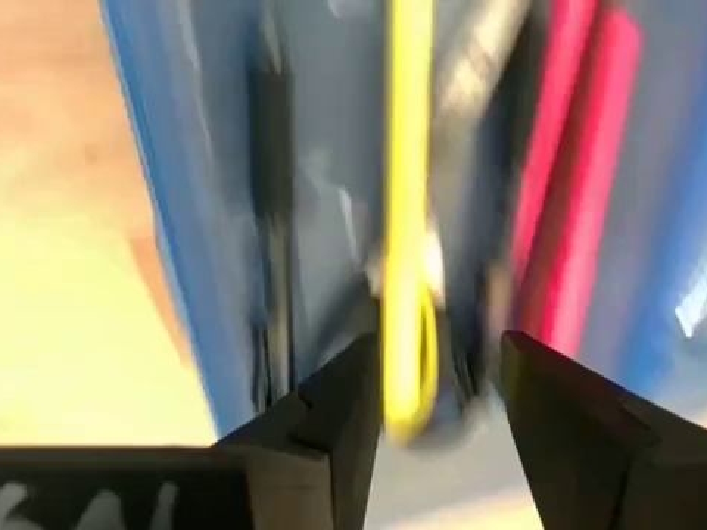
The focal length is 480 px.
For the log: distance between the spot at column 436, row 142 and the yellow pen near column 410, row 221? Best guess: 2.5 cm.
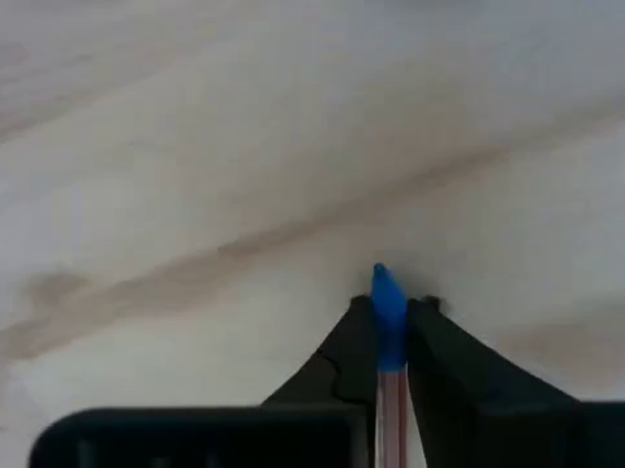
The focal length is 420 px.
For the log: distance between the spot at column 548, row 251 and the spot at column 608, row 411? Best guess: 7.9 cm.
